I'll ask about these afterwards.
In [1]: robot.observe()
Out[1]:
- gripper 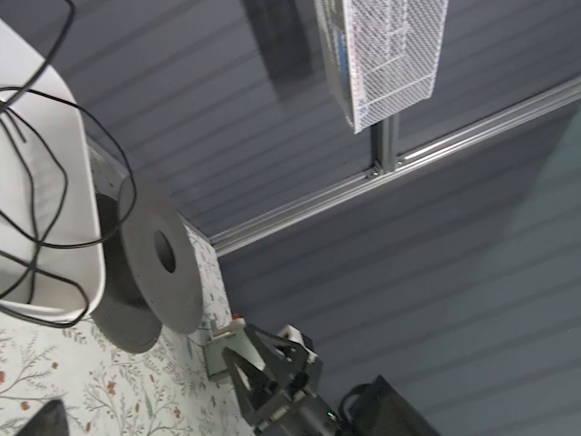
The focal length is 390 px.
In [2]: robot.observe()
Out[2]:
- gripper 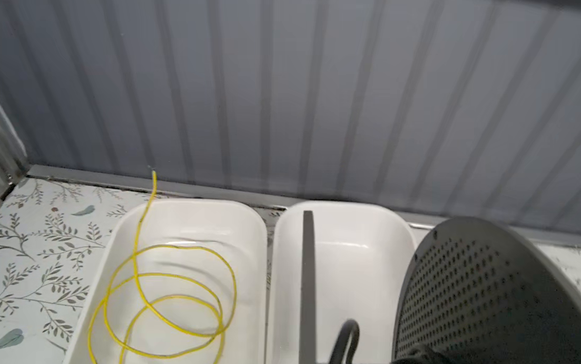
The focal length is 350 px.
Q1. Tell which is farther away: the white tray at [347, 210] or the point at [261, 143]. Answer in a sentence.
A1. From the camera's viewpoint, the farther of the white tray at [347, 210] and the point at [261, 143] is the point at [261, 143].

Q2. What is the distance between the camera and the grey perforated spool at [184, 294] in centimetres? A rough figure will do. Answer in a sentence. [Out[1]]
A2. The camera depth at the grey perforated spool at [184, 294] is 48 cm.

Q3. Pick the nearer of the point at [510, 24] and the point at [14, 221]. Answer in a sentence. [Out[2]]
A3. From the camera's viewpoint, the closer of the point at [510, 24] and the point at [14, 221] is the point at [510, 24].

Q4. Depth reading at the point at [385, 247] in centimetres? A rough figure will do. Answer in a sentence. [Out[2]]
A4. As far as I can tell, the point at [385, 247] is 44 cm from the camera.

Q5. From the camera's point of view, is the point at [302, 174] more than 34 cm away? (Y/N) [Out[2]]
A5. Y.

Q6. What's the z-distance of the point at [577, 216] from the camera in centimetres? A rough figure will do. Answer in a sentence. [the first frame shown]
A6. The depth of the point at [577, 216] is 87 cm.

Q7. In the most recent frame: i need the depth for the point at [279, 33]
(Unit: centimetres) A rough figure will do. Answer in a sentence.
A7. The distance between the lens and the point at [279, 33] is 40 cm.

